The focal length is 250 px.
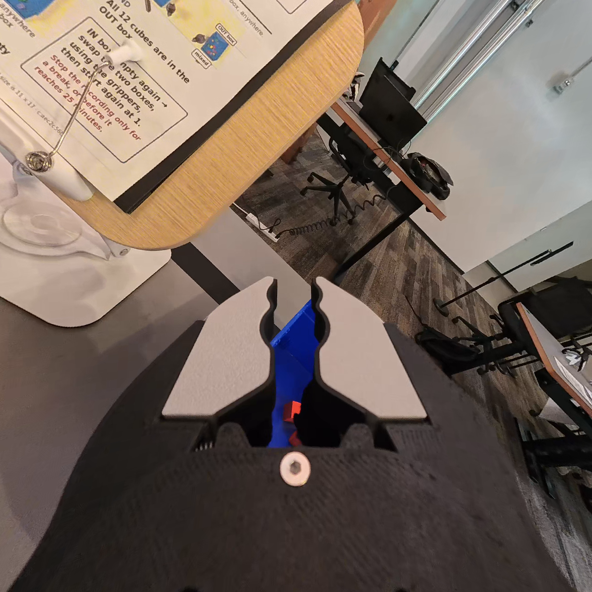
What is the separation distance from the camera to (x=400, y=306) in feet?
7.704

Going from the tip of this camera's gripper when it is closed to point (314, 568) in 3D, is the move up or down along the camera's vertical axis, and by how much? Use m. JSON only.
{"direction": "down", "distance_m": 0.050}

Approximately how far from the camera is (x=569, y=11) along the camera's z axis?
8.310 ft

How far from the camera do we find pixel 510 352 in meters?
1.831

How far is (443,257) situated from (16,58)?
4.891 meters

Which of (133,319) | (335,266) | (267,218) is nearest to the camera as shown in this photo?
(133,319)

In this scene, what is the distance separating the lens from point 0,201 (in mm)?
267

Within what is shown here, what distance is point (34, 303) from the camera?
0.240 m

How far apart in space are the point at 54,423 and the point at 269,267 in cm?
34.2

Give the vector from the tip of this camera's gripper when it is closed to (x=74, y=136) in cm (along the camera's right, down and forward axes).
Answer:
(-13.3, -8.8, 0.5)

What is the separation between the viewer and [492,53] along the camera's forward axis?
2746mm

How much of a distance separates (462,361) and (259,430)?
224.4 centimetres

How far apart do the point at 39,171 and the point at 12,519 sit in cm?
23.4

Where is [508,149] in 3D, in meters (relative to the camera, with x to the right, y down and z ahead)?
(2.740, -1.889, 3.201)

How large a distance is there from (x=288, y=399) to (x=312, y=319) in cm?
11.6

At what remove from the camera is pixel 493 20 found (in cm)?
270.4

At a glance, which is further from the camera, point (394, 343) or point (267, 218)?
point (267, 218)

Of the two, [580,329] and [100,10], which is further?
[580,329]

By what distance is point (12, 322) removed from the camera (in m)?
0.227

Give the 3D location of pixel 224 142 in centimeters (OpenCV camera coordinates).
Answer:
(-4.7, -10.1, 16.4)

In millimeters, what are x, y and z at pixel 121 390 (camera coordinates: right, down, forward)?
(-173, 94, 246)

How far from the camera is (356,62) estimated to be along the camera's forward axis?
173mm

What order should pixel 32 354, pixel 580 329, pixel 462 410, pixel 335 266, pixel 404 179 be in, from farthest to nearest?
1. pixel 580 329
2. pixel 335 266
3. pixel 404 179
4. pixel 32 354
5. pixel 462 410

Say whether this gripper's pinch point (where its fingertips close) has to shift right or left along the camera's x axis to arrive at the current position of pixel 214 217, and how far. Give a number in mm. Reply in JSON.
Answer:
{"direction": "left", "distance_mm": 54}

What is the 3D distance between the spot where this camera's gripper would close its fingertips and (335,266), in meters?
1.948

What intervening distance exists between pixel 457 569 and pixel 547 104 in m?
4.659

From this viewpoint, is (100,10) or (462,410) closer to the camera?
(462,410)
